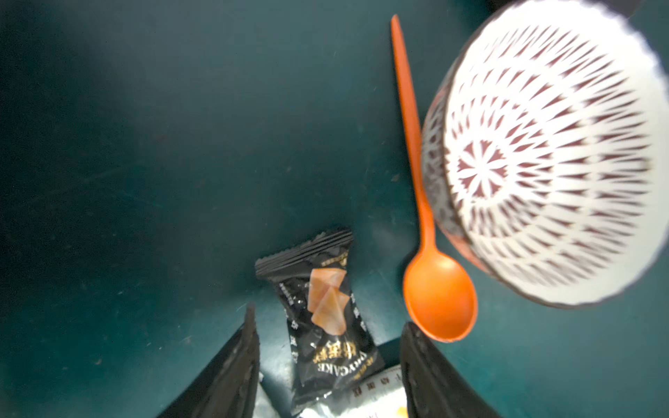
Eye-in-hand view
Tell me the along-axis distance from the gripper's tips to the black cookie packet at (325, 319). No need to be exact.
The black cookie packet at (325, 319): 2 cm.

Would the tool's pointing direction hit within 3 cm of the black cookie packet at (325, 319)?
Yes.

